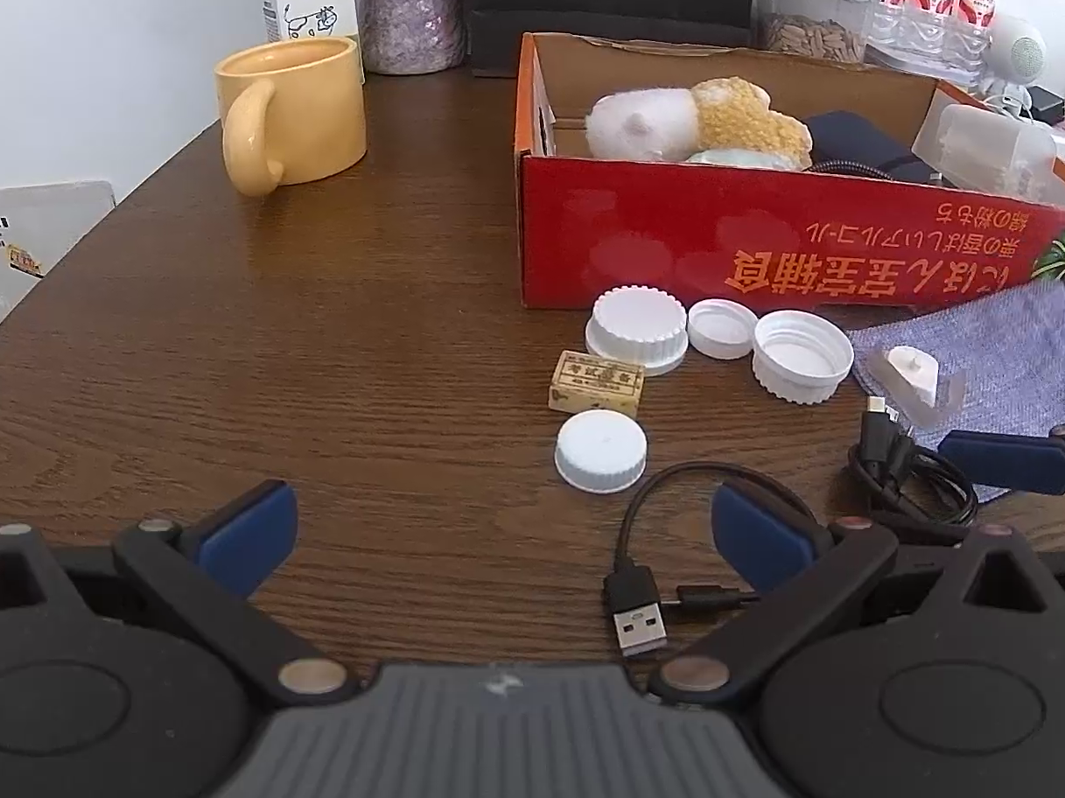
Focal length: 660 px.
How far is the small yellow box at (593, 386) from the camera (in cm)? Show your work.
True size ~ 3.2 cm
Endpoints: (551, 379), (642, 396)
Size in pixels = sqrt((642 - 551)**2 + (396 - 379)**2) = 93 px
Depth = focal length * true size / size in pixels = 660 * 3.2 / 93 = 22.7 cm
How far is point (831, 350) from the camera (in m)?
0.230
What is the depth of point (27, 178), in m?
0.820
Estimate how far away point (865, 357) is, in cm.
24.4
